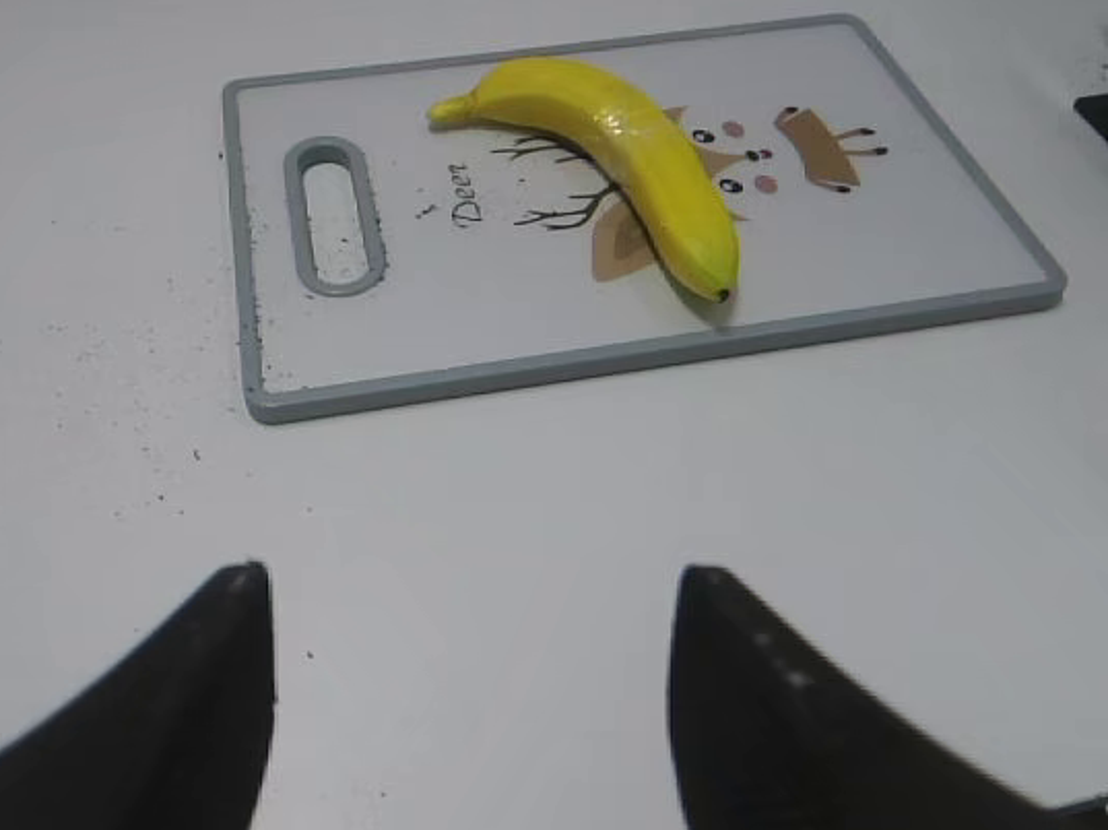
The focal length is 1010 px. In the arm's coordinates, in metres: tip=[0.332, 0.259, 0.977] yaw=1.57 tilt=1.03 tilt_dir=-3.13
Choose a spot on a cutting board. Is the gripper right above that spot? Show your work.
Cutting board: pixel (473, 259)
Going straight down, the gripper lands: below the picture
Offset right in the picture ≈ 0.003 m
Offset up in the picture ≈ 0.278 m
Picture right, in the arm's axes = (cos(yaw), sin(yaw)) = (cos(1.57), sin(1.57)) = (0.001, 1.000)
Picture up, in the arm's axes = (-sin(yaw), cos(yaw)) = (-1.000, 0.001)
Move = offset right × picture right + offset up × picture up = 0.003 × (0.001, 1.000) + 0.278 × (-1.000, 0.001) = (-0.278, 0.003) m
New position = tip + move = (0.332, 0.259) + (-0.278, 0.003) = (0.054, 0.262) m
Length of the move = √((-0.278)² + 0.003²) = 0.278 m
Lined up (within 0.02 m)? 0.278 ≥ 0.02, so no
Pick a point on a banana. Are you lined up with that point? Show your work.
Banana: pixel (568, 98)
Going straight down, the gripper lands: below the picture
Offset right in the picture ≈ 0.049 m
Offset up in the picture ≈ 0.357 m
Picture right, in the arm's axes = (cos(yaw), sin(yaw)) = (cos(1.57), sin(1.57)) = (0.001, 1.000)
Picture up, in the arm's axes = (-sin(yaw), cos(yaw)) = (-1.000, 0.001)
Move = offset right × picture right + offset up × picture up = 0.049 × (0.001, 1.000) + 0.357 × (-1.000, 0.001) = (-0.357, 0.049) m
New position = tip + move = (0.332, 0.259) + (-0.357, 0.049) = (-0.025, 0.308) m
Length of the move = √((-0.357)² + 0.049²) = 0.360 m
Lined up (within 0.02 m)? 0.360 ≥ 0.02, so no
